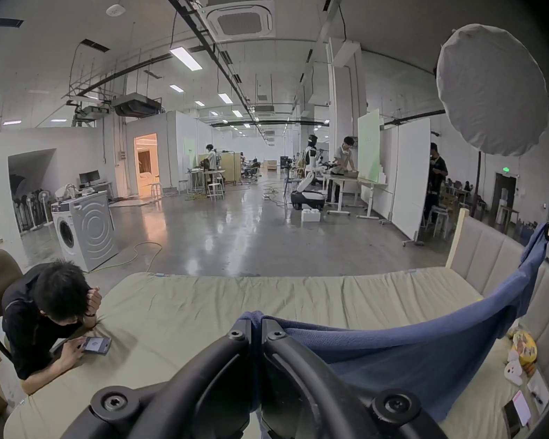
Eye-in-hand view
Work out how much farther the surface at x=276, y=77 lies from the camera than the surface at x=122, y=231 does. Measure in meters. Digits only.
3.20

How far from the camera would you say the surface at x=188, y=236 is in meters? Digits only.
2.74

Which of the surface at x=90, y=174 or the surface at x=109, y=234 is the shorter distance from the camera?
surface at x=109, y=234

